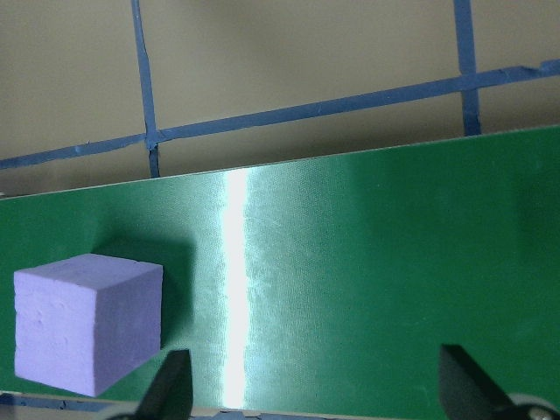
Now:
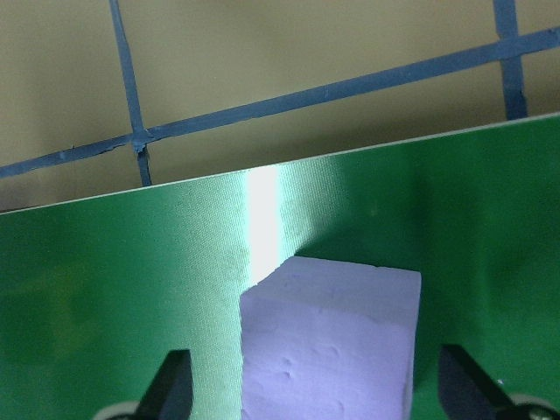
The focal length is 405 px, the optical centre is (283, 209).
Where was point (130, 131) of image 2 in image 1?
[144, 131]
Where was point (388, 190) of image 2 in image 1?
[367, 186]
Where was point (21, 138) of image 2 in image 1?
[39, 132]
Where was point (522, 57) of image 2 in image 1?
[479, 90]
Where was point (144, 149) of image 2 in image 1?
[156, 147]
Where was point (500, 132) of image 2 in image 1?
[454, 144]
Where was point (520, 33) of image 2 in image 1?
[477, 71]
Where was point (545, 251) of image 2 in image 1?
[485, 238]
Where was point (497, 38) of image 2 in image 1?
[459, 74]
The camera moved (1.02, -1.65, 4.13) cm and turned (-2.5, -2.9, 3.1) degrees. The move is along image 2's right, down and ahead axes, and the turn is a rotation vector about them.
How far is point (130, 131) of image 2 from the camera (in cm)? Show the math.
Match in image 1: (144, 131)
Lens distortion: small
Corrected for the turn = (144, 131) rotated by (2.5, 2.9, -3.1) degrees = (161, 121)
Parallax in x = 161 − 130 = 31 px
Pixels from centre = 161 − 283 = -122 px
Depth = (focal length × move right − pixels from centre × move ahead) ÷ parallax = (405 × 1.02 − (-122) × 4.13) ÷ 31 = (413.1 − (-503.86)) ÷ 31 = 916.96 ÷ 31 = 29.6 cm
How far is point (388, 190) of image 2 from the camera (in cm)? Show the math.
Match in image 1: (367, 186)
Lens distortion: small
Corrected for the turn = (367, 186) rotated by (2.5, 2.9, -3.1) degrees = (387, 163)
Parallax in y = 163 − 190 = -27 px
Pixels from centre = 163 − 209 = -46 px
Depth = (focal length × move down − pixels from centre × move ahead) ÷ parallax = (405 × (-1.65) − (-46) × 4.13) ÷ (-27) = (-668.25 − (-189.98)) ÷ (-27) = -478.27 ÷ (-27) = 17.7 cm
